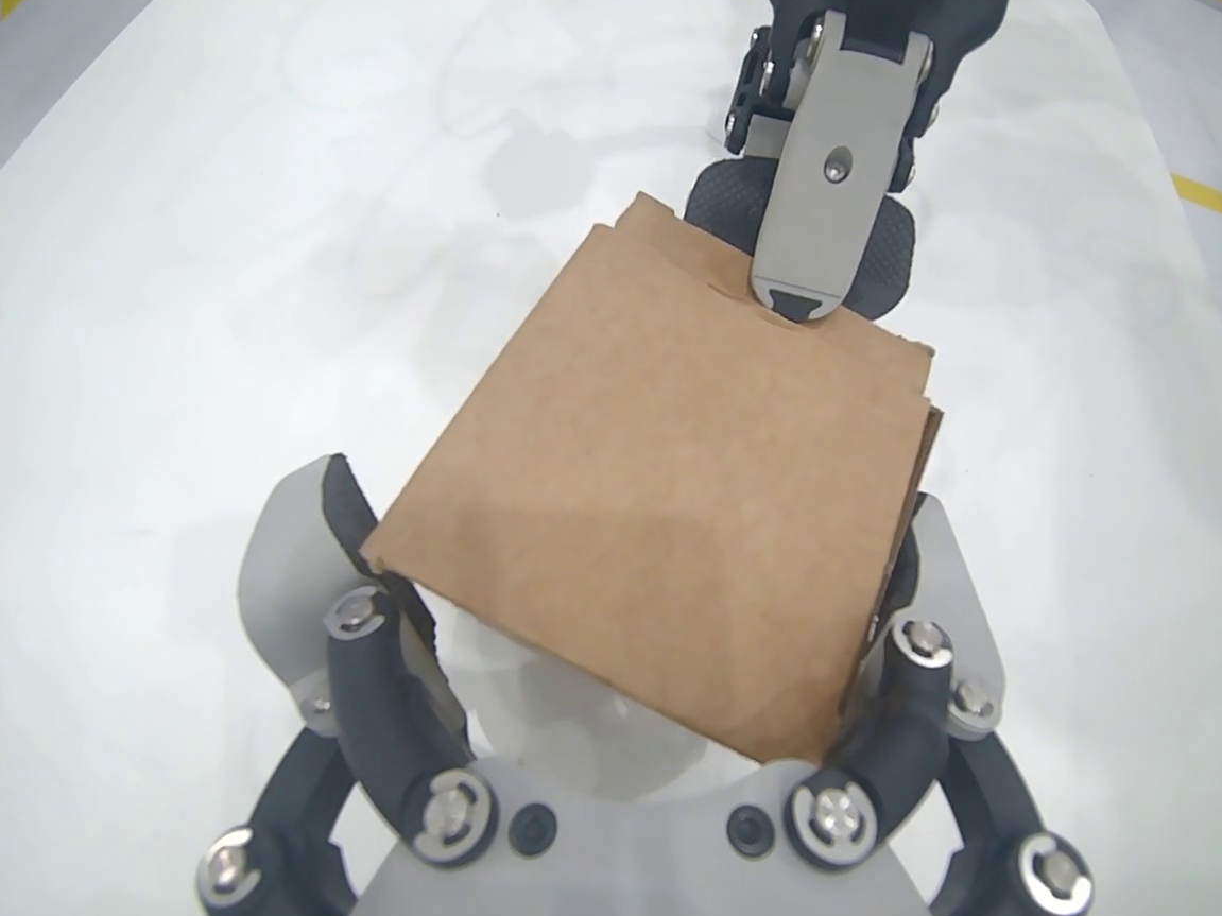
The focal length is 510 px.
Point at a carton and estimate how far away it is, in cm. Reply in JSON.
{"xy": [658, 499], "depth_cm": 9.2}
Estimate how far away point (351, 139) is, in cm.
20.5
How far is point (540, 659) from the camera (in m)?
0.151
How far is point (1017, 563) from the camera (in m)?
0.189
